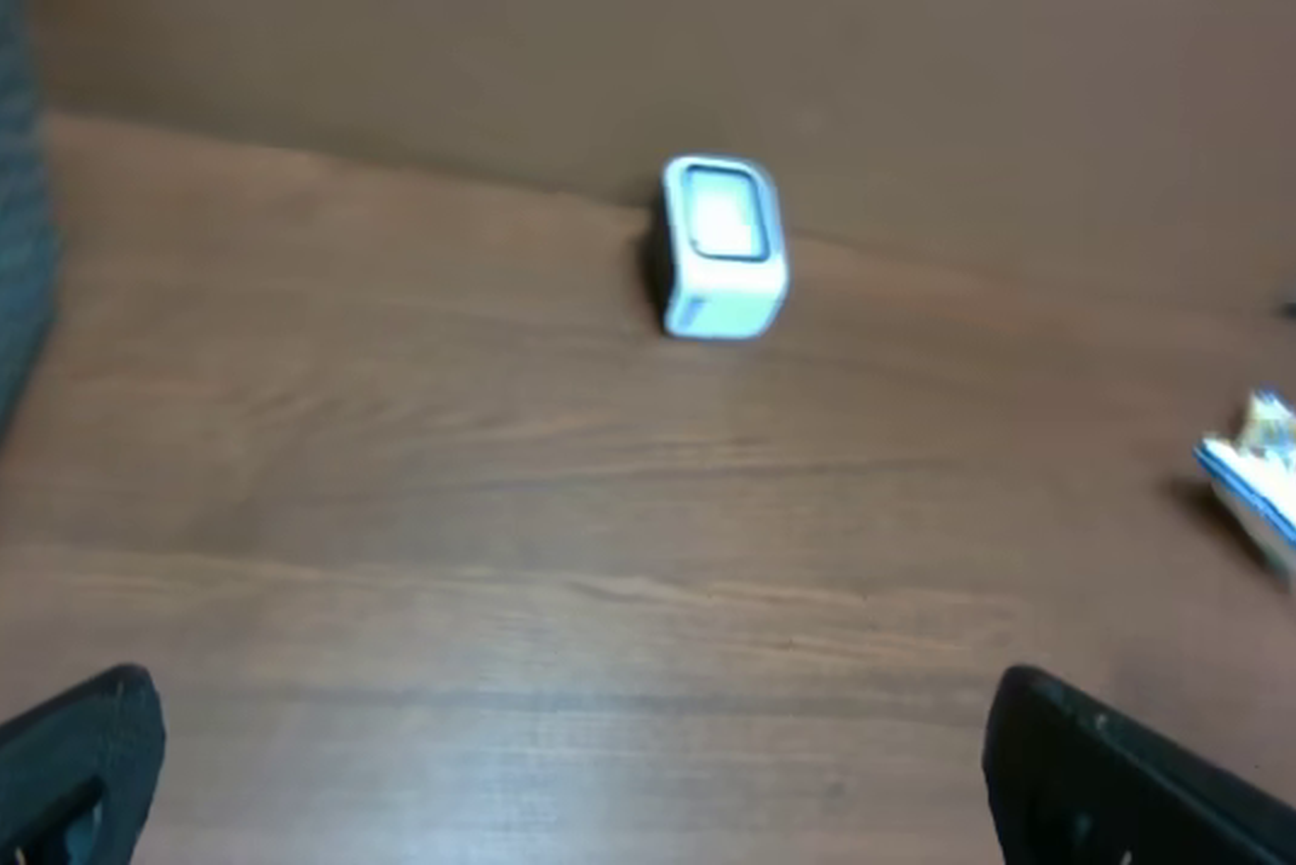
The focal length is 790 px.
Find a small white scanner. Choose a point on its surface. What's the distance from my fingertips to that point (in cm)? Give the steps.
Where the fingertips would meet: at (553, 710), depth ≈ 9.5 cm
Small white scanner: at (727, 270), depth ≈ 59.0 cm
Forward = object depth - fingertip depth = 59.0 - 9.5 = 49.5 cm
Right of the fingertips ≈ 12.6 cm
Down from the fingertips ≈ -15.5 cm
Straight-line distance = sqrt(forward^2 + right^2 + down^2) = sqrt(49.5^2 + 12.6^2 + (-15.5)^2) = 53.4 cm
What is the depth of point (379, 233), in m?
0.61
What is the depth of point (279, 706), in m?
0.39
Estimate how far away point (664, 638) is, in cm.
46.4
